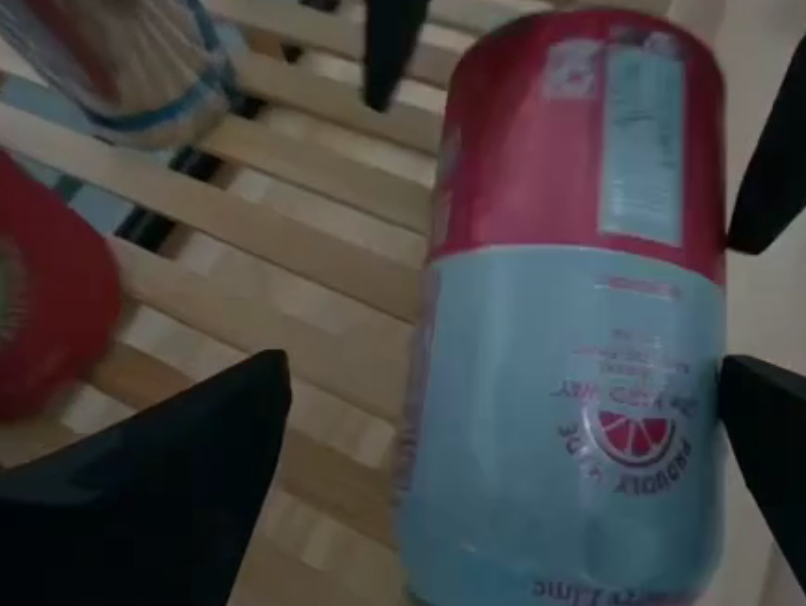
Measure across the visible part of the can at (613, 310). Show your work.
Physical size ≈ 5.4 cm
Opposite edges: (428, 308), (725, 312)
Size in the image = √((725 − 428)² + (312 − 308)²) = 297 px
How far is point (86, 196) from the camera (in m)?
0.198
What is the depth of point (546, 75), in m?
0.113
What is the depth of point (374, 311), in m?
0.169
